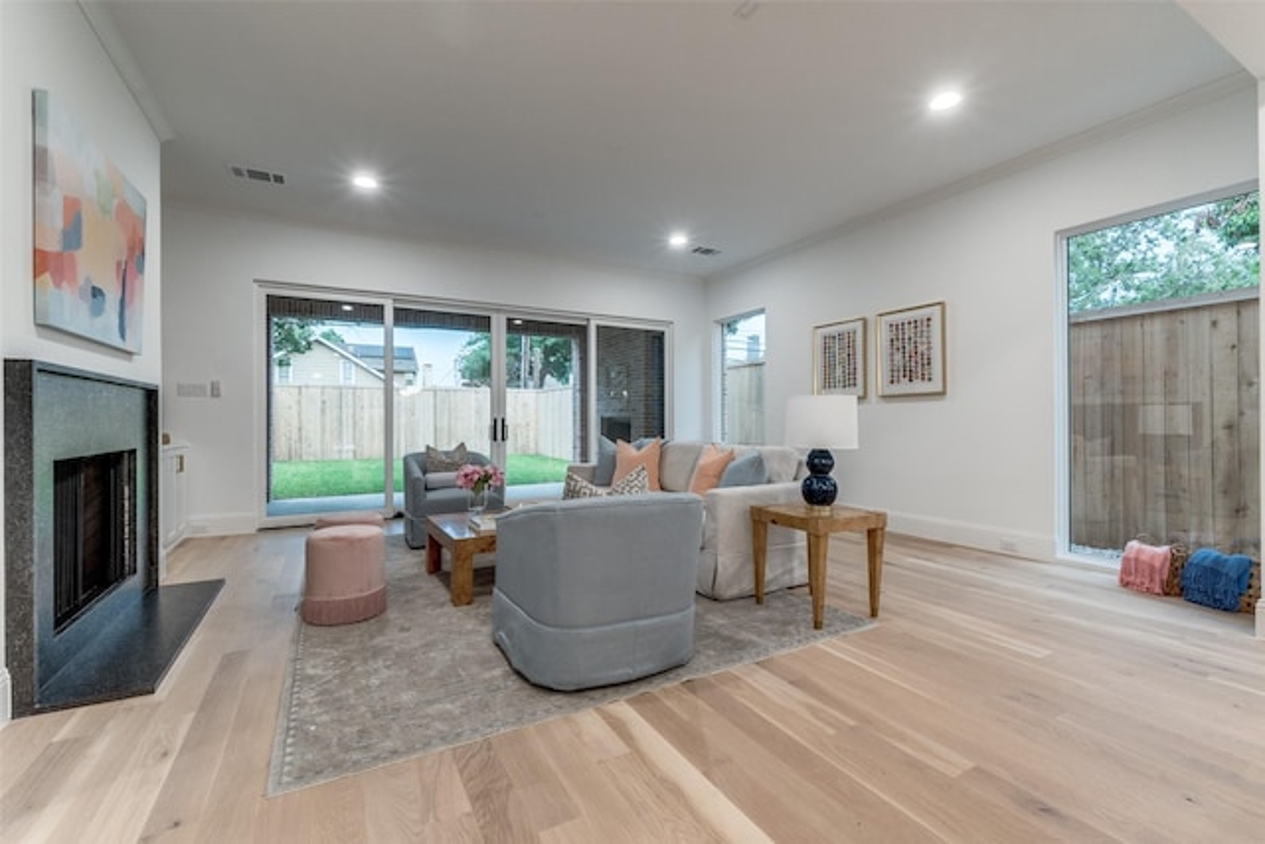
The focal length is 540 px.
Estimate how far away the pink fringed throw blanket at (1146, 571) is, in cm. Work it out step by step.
Opposite edges: (1148, 543), (1141, 593)
True size ≈ 29.1 cm
Size in pixels = √((1148 − 1141)² + (593 − 543)²) = 50 px
Distance from the camera = focal length × true size / size in pixels = 540 × 29.1 / 50 = 314.3 cm
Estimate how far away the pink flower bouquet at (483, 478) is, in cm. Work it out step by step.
Opposite edges: (456, 478), (504, 478)
True size ≈ 30.2 cm
Size in pixels = 504 − 456 = 48 px
Distance from the camera = focal length × true size / size in pixels = 540 × 30.2 / 48 = 339.8 cm
